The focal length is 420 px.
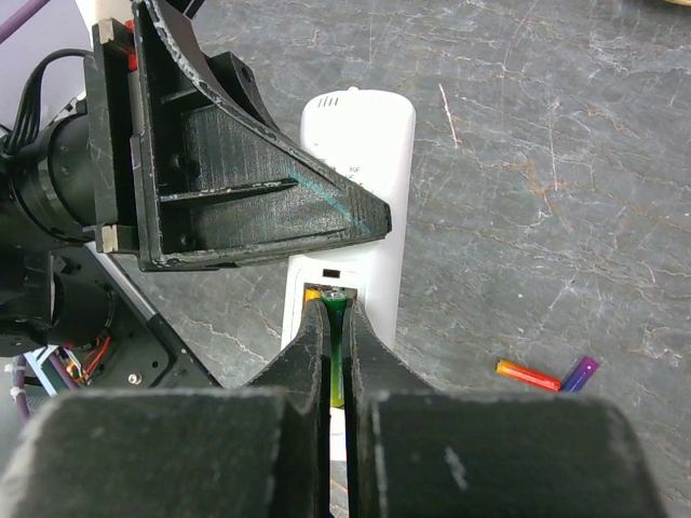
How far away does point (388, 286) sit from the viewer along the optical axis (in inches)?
6.08

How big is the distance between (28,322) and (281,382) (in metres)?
0.299

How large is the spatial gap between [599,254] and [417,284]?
0.456 ft

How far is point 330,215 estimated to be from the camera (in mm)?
145

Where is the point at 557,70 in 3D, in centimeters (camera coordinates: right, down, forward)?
(18.7, -16.5, 36.5)

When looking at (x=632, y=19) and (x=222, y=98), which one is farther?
(x=632, y=19)

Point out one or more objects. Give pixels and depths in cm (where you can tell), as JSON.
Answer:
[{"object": "remote control", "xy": [362, 162], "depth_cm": 15.1}, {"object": "counter", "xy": [540, 162], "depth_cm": 34.7}, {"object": "green battery", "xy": [336, 350]}]

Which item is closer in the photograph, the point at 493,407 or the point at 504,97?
the point at 493,407

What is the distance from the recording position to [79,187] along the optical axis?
174 mm

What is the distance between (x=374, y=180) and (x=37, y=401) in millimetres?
433

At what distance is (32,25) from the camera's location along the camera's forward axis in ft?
1.587

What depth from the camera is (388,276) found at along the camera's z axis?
154 millimetres

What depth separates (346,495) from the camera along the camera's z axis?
0.314 meters

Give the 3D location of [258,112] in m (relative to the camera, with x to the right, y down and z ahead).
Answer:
(-0.039, -0.067, 0.191)

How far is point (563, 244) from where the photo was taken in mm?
325

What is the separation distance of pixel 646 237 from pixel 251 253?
30.7 cm

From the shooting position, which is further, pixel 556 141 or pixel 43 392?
pixel 43 392

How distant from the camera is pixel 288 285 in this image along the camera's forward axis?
16.2 centimetres
